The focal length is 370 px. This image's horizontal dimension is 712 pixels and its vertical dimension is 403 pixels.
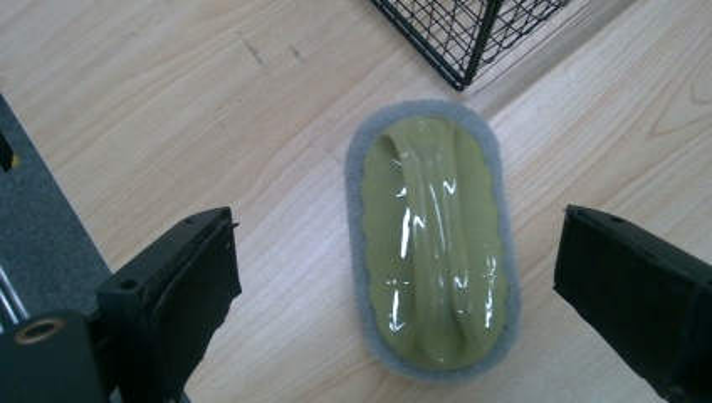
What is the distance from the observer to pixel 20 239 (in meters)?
0.839

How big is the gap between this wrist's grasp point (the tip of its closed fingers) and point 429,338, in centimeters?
6.7

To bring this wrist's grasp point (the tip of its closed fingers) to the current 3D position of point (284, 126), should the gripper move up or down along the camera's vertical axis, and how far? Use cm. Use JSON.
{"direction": "up", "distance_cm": 5.2}

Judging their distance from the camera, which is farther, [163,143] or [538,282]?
[163,143]

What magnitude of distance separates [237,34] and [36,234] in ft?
3.003

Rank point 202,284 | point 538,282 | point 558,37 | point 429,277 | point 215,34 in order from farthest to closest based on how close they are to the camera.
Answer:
point 215,34
point 558,37
point 538,282
point 429,277
point 202,284

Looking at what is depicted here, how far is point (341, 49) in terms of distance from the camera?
8.65 inches

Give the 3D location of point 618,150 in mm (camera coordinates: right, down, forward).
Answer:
(139, -27, 191)

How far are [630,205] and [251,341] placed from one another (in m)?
0.211

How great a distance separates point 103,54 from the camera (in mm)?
242

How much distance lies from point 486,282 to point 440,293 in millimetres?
22

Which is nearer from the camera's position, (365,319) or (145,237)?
(365,319)

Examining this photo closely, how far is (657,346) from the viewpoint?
0.070 meters

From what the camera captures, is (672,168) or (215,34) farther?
(215,34)

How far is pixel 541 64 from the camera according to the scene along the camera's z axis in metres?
0.204

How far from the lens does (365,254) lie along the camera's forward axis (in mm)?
185

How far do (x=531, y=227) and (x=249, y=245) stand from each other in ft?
0.500

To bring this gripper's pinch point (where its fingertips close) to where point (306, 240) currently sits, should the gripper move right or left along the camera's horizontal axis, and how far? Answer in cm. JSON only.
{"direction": "left", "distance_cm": 3.7}

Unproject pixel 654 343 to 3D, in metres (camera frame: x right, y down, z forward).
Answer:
(0.058, 0.028, 0.070)

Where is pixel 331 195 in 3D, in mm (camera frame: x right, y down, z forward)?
(-14, -3, 204)

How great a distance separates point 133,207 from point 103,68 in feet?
0.331

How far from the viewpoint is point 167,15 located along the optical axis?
24.0cm

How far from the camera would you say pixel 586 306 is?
88mm

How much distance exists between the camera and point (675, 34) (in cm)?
19.8

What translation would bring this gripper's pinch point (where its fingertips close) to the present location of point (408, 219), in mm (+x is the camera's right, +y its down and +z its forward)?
(13, 0, 47)

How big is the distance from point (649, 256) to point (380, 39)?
18.8cm

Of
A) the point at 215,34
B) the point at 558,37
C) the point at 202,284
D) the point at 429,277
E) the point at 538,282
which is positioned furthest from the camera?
the point at 215,34
